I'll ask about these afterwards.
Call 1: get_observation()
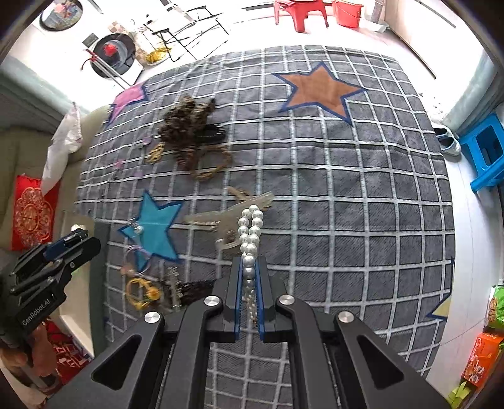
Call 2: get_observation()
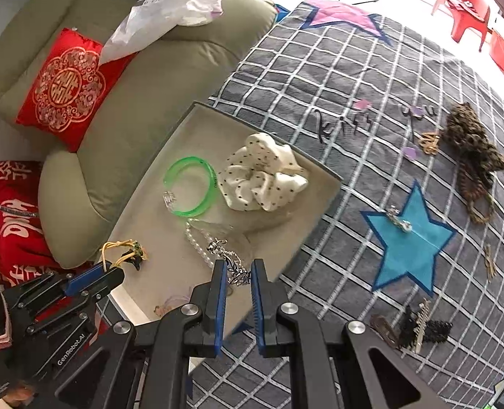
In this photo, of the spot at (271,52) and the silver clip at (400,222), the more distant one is the spot at (271,52).
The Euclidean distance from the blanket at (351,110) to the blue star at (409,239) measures seventeen centimetres.
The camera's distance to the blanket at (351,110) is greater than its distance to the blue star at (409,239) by four centimetres.
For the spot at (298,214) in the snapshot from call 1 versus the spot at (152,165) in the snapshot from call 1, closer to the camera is the spot at (298,214) in the snapshot from call 1.
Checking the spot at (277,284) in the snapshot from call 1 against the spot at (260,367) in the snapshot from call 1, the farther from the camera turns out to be the spot at (260,367) in the snapshot from call 1.
